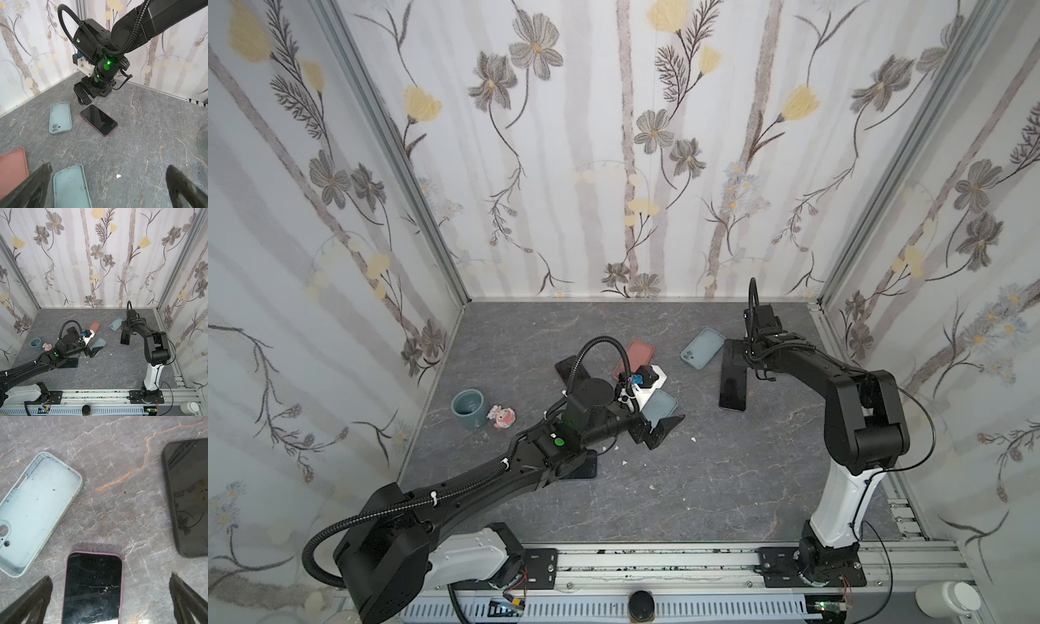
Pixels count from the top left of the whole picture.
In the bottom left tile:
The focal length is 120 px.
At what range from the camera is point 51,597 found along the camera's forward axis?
0.159m

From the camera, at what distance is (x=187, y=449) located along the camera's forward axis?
0.516 ft

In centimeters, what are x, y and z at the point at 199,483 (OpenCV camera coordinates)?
(13.2, -4.7, 15.4)

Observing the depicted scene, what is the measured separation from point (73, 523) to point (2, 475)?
123 mm

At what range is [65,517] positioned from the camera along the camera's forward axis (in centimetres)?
16.6

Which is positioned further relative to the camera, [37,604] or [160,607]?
[160,607]

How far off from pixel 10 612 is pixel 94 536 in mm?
106

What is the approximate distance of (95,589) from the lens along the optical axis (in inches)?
5.90

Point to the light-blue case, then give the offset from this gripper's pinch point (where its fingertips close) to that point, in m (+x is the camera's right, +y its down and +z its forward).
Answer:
(29,513), offset (-0.105, -0.056, 0.070)

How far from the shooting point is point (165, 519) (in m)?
0.160

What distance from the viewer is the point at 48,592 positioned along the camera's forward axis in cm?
9.6

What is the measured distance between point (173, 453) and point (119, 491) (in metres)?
0.092

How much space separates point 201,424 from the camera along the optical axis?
169 millimetres

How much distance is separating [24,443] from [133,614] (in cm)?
27.2

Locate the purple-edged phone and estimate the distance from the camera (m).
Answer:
(92, 589), 0.150 m

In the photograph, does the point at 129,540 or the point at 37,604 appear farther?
the point at 129,540

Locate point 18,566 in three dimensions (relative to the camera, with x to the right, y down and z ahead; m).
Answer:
(-0.111, 0.056, 0.161)

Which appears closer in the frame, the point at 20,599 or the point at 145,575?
the point at 20,599

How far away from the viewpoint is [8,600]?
16.0 centimetres
